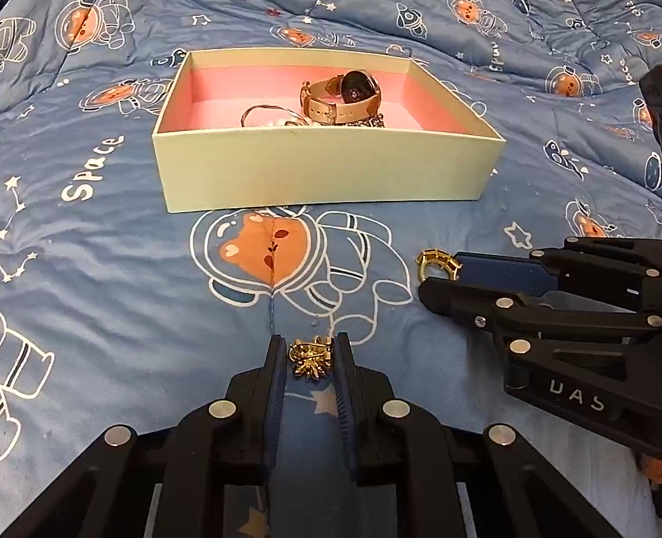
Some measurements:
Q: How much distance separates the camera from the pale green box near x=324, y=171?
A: 17.6 cm.
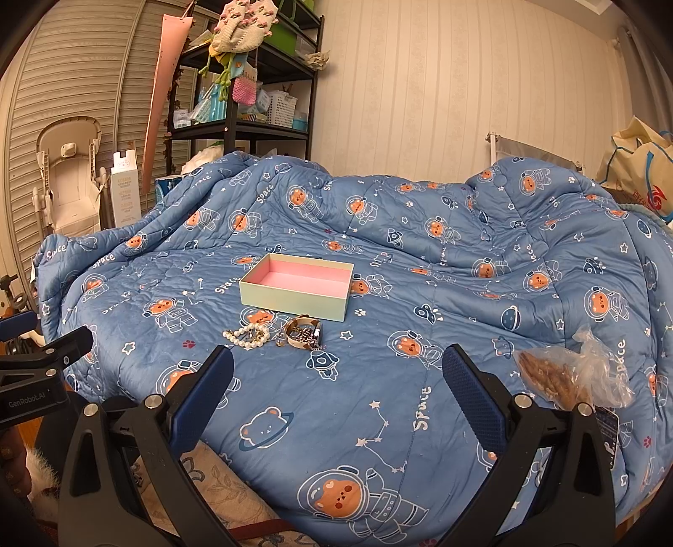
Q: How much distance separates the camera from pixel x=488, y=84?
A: 104.4 cm.
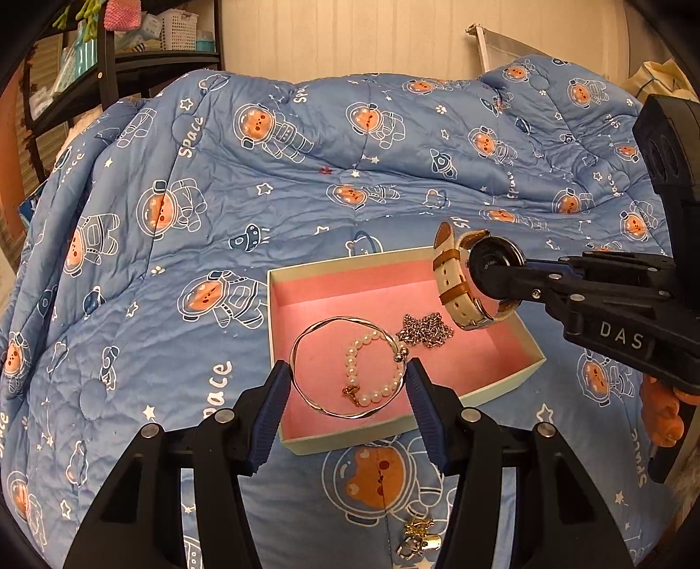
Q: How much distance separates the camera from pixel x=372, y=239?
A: 30.8 cm.
